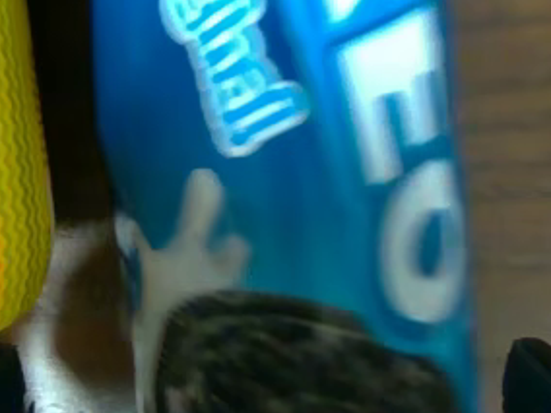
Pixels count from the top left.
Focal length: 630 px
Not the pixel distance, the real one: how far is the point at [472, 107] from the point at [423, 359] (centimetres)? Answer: I'd say 5.0 centimetres.
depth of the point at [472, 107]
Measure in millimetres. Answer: 103 millimetres.
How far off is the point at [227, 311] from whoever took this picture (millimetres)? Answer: About 69 millimetres.
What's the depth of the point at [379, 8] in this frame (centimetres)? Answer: Estimated at 6.3 centimetres.
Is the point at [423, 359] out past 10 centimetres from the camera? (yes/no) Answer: no
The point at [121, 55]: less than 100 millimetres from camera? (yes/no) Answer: yes
